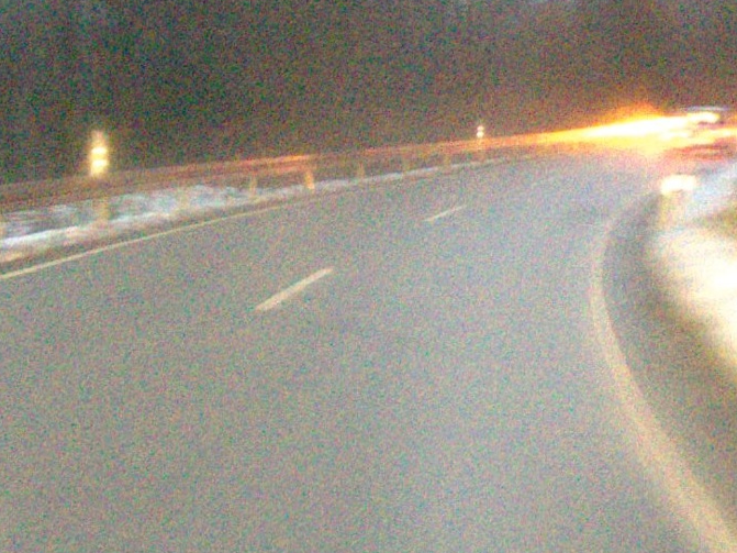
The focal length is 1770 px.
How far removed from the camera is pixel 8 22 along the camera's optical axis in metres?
33.1

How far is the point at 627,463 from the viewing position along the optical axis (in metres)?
8.57

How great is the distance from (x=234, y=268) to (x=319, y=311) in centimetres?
347

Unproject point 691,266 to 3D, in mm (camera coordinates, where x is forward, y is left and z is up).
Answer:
(16695, -3039, 87)

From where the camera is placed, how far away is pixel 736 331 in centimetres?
1253

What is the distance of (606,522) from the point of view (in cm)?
732

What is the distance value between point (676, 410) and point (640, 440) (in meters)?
1.21

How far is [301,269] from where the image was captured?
17.6 metres

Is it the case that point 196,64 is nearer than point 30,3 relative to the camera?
No

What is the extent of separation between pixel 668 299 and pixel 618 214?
11.8 m

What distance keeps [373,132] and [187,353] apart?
49528mm

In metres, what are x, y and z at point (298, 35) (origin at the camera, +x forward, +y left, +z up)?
(48.88, 1.94, 6.35)

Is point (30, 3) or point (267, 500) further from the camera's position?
point (30, 3)

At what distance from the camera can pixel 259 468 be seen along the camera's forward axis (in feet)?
26.7

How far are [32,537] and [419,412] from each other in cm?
334

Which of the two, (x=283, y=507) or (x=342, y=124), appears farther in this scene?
(x=342, y=124)

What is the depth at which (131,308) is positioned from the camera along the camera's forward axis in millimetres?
14552

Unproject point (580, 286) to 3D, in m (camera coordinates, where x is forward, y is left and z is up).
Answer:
(16.63, -1.99, -0.09)

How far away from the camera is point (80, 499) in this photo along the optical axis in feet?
24.6

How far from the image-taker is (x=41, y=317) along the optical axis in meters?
13.8

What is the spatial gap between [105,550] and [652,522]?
2148mm

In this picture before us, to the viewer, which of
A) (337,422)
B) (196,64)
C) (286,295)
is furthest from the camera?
(196,64)

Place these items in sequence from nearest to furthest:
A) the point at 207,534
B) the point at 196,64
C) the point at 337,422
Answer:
the point at 207,534 < the point at 337,422 < the point at 196,64
